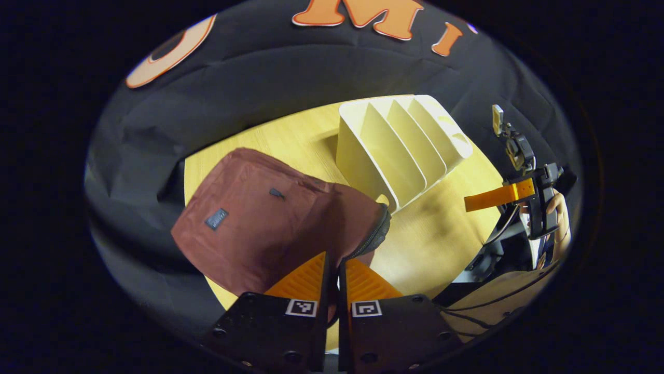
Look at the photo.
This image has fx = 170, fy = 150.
Question: Are the camera and the spot at pixel (299, 158) less than 21 cm apart? Yes or no?
Answer: no

Question: How far are the spot at pixel (343, 131) and the spot at pixel (266, 306) from each other?
Answer: about 33.9 cm

Question: Is it the spot at pixel (343, 131) or the spot at pixel (329, 97) that's farther from the camera?
Answer: the spot at pixel (329, 97)

